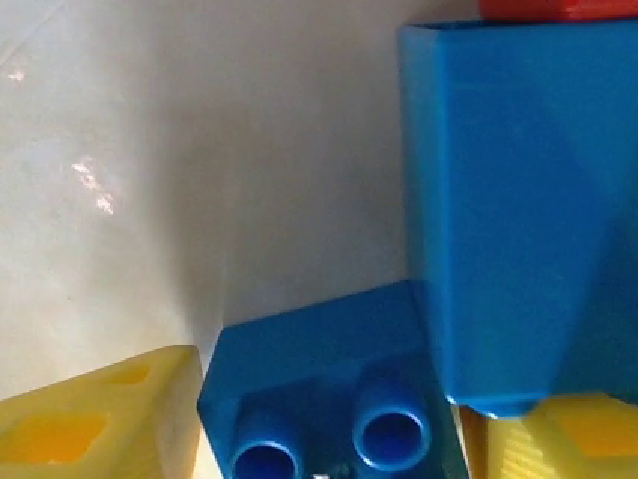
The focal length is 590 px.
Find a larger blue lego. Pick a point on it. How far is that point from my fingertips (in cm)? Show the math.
Where the fingertips would meet: at (333, 376), depth ~ 9.3 cm
Larger blue lego: at (586, 157), depth ~ 5.6 cm
Ahead = object depth - fingertip depth = 5.6 - 9.3 = -3.7 cm
Right of the fingertips ~ 2.4 cm
Down from the fingertips ~ -3.5 cm
Distance = sqrt(ahead**2 + right**2 + down**2) = sqrt((-3.7)**2 + 2.4**2 + (-3.5)**2) = 5.6 cm
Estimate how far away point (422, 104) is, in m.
0.066
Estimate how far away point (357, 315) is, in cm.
8.5
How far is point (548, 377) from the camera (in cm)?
6.1
